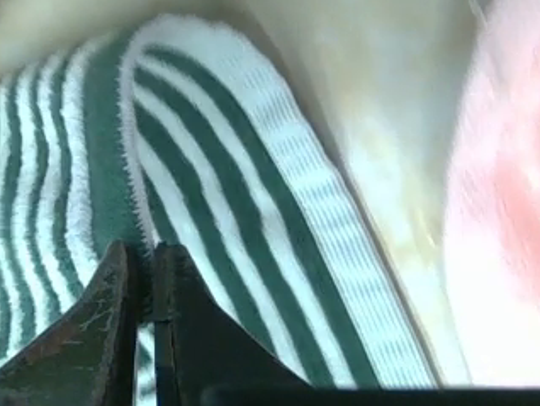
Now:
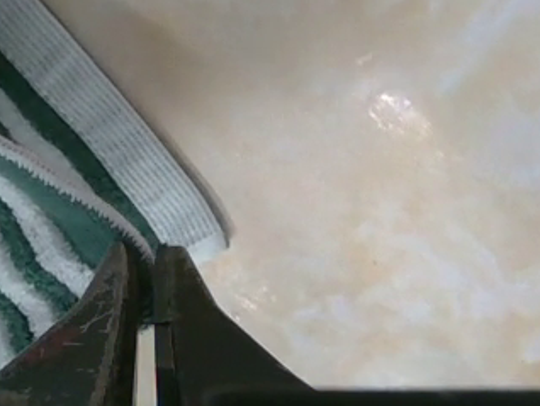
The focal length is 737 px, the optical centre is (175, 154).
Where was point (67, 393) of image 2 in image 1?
on the gripper
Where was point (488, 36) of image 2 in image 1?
out of view
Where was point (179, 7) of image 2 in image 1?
out of view
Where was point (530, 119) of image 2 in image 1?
out of view
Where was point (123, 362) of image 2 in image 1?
on the gripper
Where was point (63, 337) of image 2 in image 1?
on the gripper
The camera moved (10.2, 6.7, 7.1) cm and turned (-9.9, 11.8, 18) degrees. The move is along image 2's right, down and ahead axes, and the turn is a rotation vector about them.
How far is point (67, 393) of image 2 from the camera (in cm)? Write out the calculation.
Match in image 1: it moves with the camera, so can't triangulate
Depth: about 7.5 cm
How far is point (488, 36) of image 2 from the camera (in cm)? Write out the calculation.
Match in image 1: out of view, so can't triangulate
Depth: about 16.7 cm
